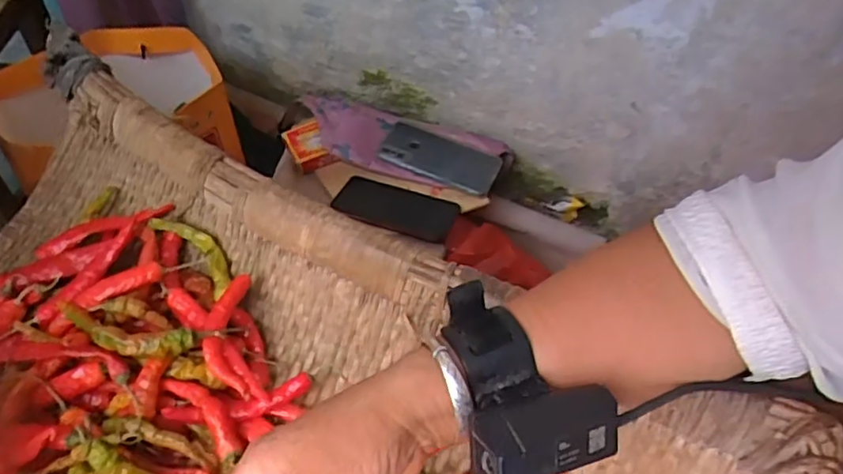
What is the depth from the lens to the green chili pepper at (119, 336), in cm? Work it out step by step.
Opposite edges: (66, 317), (195, 345)
Real span across the view ≈ 9.0 cm
Span in pixels = √((195 - 66)² + (345 - 317)²) = 132 px
Focal length ≈ 610 px
Depth = focal length × real span / span in pixels = 610 × 9.0 / 132 = 41.6 cm
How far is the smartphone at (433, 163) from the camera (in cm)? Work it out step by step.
Opposite edges: (384, 138), (495, 180)
Real span across the view ≈ 16.8 cm
Span in pixels = √((495 - 384)² + (180 - 138)²) = 119 px
Depth = focal length × real span / span in pixels = 610 × 16.8 / 119 = 86.1 cm
